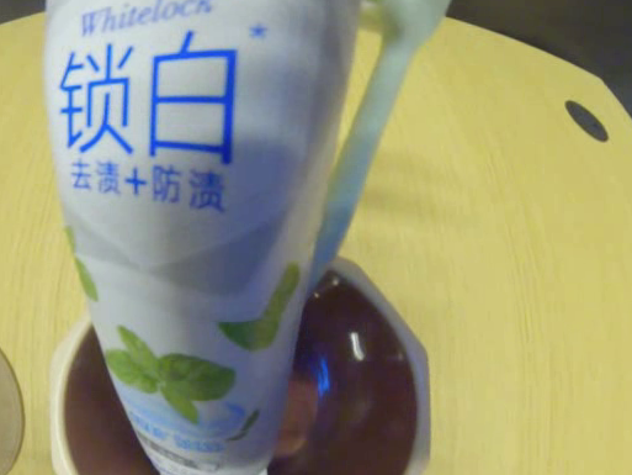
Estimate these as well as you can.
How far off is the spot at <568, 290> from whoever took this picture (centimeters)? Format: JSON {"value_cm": 20.6}
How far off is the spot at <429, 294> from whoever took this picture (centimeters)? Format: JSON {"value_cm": 18.2}
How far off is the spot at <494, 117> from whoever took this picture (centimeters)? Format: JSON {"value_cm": 25.2}
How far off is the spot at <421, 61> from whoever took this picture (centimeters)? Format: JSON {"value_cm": 26.4}
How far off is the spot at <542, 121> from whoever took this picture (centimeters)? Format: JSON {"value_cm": 26.9}
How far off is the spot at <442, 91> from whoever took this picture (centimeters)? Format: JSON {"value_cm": 25.0}
